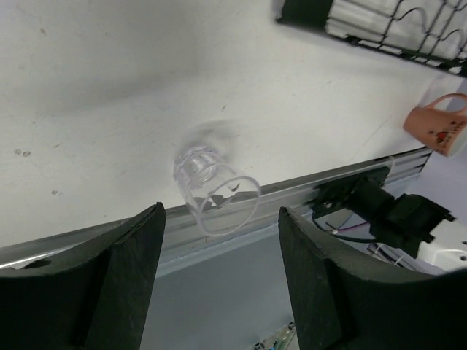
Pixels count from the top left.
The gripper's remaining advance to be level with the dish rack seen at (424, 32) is 28.5 cm.
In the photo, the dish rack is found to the right of the gripper.
